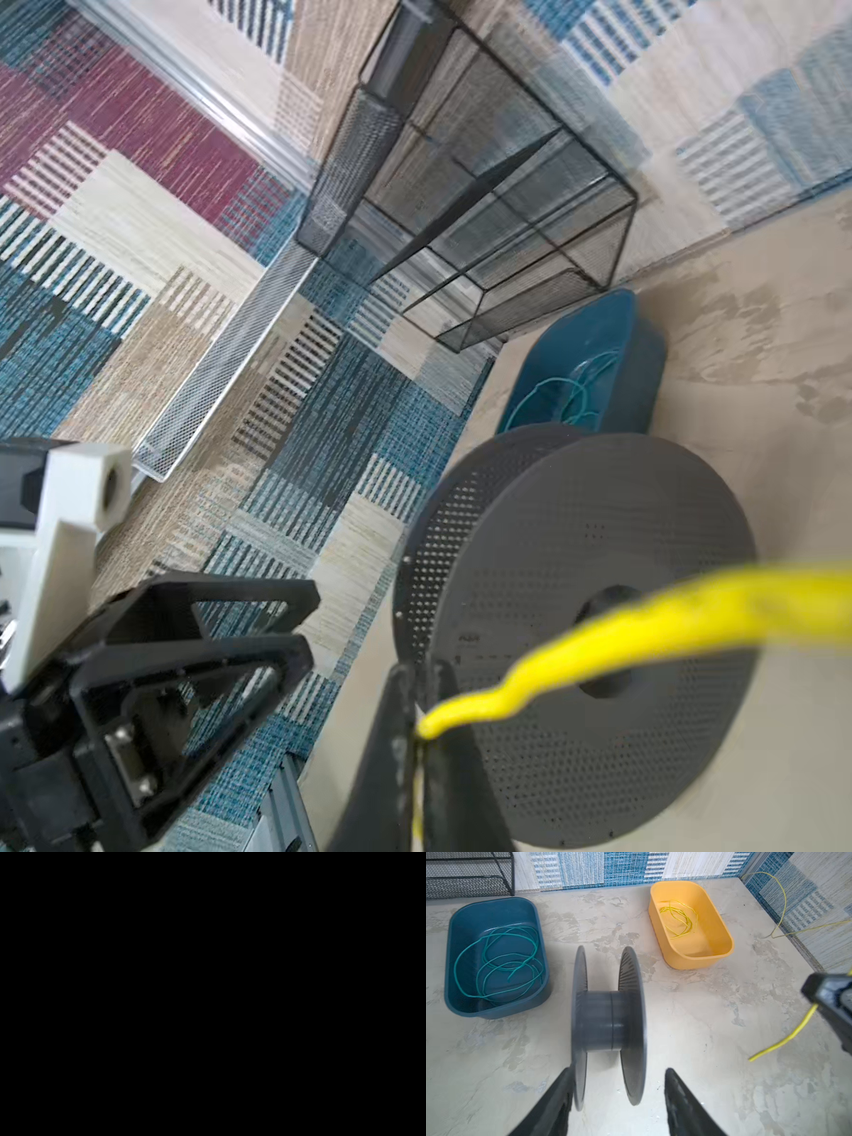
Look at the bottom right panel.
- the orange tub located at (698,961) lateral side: right
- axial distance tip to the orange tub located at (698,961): 28.6 centimetres
